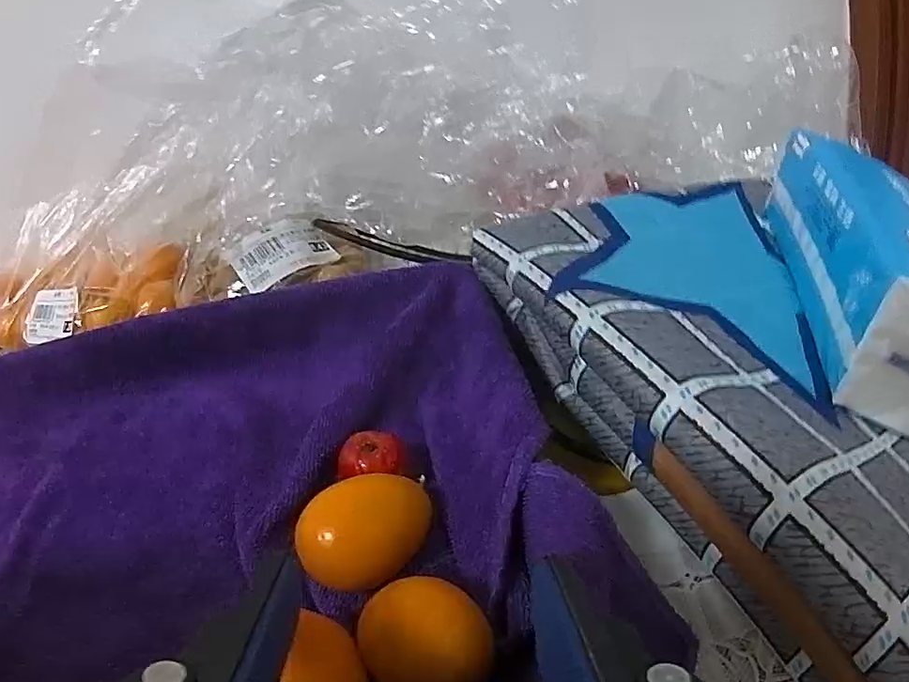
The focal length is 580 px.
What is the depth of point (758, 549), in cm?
12.7
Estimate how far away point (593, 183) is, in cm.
29.0
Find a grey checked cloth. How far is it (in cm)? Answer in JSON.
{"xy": [855, 507], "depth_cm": 11.5}
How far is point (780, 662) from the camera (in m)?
0.127
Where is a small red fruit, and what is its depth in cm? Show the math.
Location: (365, 452)
Edge pixels: (338, 456), (405, 451)
Size in the image = √((405 - 338)² + (456 - 451)²) = 67 px
Actual size ≈ 2.2 cm
Distance = focal length · actual size / size in the image = 580 · 2.2 / 67 = 19.0 cm
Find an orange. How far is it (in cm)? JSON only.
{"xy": [423, 639], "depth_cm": 12.2}
